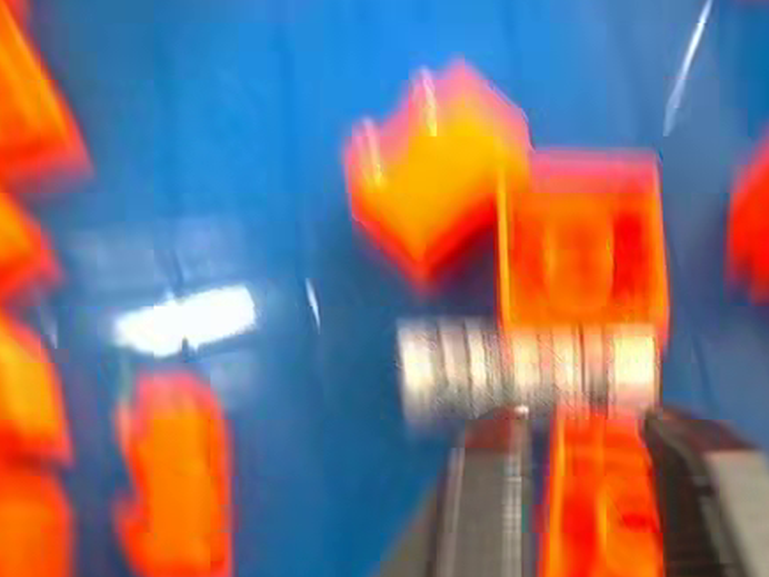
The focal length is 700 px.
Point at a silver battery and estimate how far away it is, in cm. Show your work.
Position in the image: (464, 369)
Endpoints: (400, 373), (658, 362)
Size in the image = sqrt((658 - 400)**2 + (373 - 362)**2) = 258 px
Physical size ~ 5.0 cm
Distance = focal length * physical size / size in the image = 700 * 5.0 / 258 = 13.6 cm
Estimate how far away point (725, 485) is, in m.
0.071
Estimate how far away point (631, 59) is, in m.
0.167
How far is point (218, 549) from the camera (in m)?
0.125
